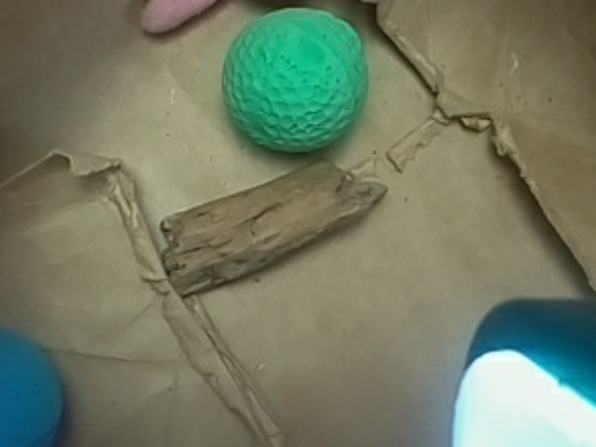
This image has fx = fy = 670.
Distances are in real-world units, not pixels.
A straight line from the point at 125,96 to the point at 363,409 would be 11.1 cm long.
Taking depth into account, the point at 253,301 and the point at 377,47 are 8.8 cm apart.
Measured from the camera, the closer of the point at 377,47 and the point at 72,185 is the point at 72,185.
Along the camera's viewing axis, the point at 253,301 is 19.3 cm out.
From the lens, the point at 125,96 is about 19.0 cm away.
